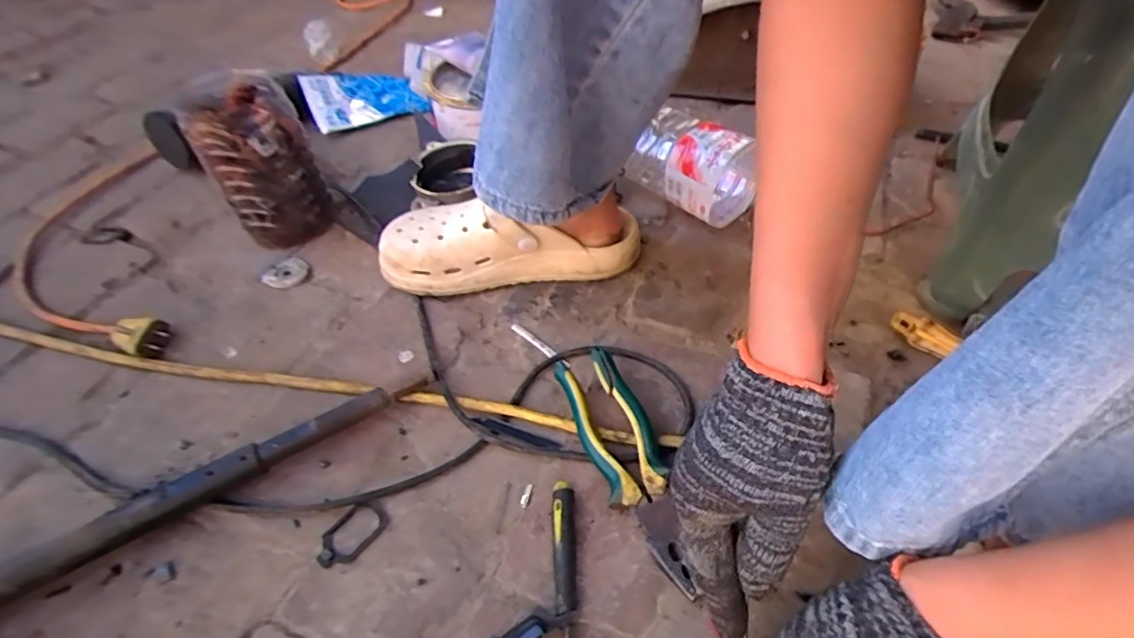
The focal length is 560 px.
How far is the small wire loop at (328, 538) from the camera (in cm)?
39.4
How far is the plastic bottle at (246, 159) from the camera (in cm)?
59.0
